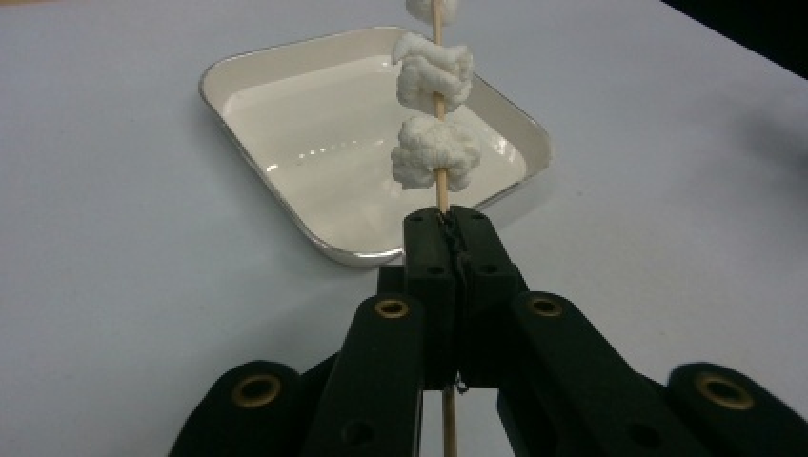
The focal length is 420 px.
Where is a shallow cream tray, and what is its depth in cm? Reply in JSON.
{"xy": [298, 96], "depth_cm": 24.2}
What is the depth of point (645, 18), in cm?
41.7
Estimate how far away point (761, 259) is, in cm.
22.9
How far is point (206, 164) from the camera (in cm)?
20.2
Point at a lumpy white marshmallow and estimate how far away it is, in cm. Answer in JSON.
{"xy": [439, 143], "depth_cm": 9.0}
